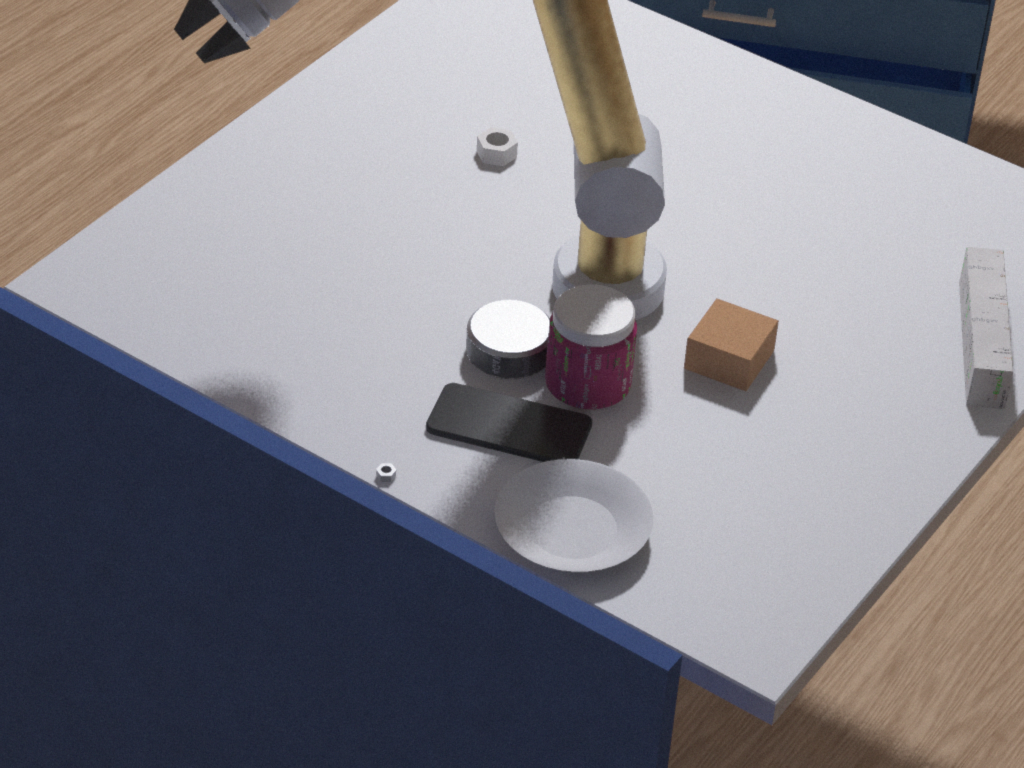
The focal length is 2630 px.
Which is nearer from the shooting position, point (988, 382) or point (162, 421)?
point (162, 421)

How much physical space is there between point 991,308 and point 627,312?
376 mm

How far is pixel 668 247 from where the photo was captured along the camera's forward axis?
8.872 ft

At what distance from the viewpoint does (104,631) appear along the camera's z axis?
2.396m

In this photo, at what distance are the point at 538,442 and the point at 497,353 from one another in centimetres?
10.7

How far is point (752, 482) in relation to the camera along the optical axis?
96.47 inches

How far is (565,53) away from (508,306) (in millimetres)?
278

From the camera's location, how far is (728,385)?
255.0 cm

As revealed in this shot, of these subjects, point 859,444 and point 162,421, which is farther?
point 859,444

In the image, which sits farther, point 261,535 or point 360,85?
point 360,85

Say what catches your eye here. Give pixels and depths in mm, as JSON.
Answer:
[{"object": "nut", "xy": [388, 475], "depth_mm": 2423}, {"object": "jar", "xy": [591, 347], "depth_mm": 2460}]

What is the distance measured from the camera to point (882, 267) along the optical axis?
269.6 centimetres

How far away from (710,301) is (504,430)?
295 millimetres

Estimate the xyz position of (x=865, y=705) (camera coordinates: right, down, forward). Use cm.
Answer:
(42.4, 38.5, 314.8)

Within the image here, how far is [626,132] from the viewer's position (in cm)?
248.7

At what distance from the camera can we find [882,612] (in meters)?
3.263

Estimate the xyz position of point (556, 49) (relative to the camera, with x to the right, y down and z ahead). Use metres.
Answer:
(0.041, -0.309, 2.424)

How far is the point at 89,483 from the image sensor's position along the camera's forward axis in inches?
89.45
